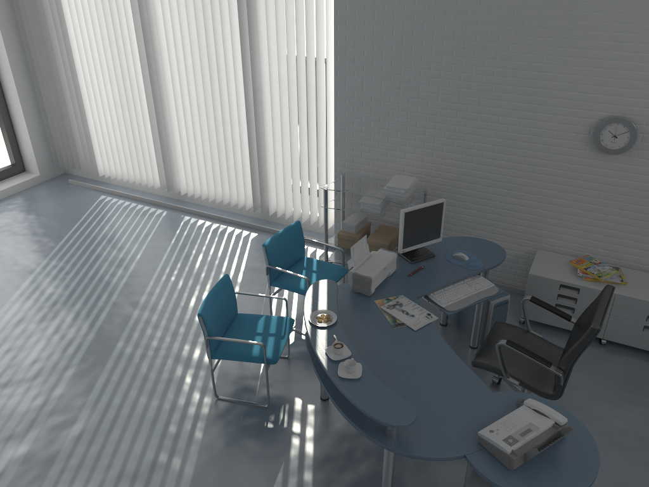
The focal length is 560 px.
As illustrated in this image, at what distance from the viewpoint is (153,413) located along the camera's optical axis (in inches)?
148

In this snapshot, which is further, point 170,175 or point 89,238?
point 170,175

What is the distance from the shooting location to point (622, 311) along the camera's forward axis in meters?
4.15

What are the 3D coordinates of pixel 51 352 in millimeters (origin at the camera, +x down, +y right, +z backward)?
(840, -2095, -4316)

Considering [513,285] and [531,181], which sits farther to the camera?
[513,285]

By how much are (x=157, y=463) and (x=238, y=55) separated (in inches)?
147

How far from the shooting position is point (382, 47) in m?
4.59

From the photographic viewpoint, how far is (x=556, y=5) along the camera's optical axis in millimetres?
3890

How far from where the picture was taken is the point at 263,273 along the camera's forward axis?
17.4 feet

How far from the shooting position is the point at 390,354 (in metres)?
3.11

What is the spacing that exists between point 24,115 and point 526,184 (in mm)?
5899

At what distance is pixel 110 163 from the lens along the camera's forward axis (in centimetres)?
686

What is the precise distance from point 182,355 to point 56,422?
3.11 feet

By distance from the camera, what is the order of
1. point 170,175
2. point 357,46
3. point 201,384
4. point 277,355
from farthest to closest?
point 170,175 → point 357,46 → point 201,384 → point 277,355

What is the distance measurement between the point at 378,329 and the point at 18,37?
19.3 ft

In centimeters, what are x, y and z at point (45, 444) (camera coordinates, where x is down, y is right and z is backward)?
(127, -176, -354)

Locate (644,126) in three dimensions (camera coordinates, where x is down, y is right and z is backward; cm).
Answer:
(-83, 226, -397)

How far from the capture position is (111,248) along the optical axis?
18.9 ft

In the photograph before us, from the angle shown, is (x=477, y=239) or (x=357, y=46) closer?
(x=477, y=239)

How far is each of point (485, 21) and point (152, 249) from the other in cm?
373

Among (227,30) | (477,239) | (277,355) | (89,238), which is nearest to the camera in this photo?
(277,355)

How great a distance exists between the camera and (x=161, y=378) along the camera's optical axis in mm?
4059

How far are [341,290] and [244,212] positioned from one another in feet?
9.75
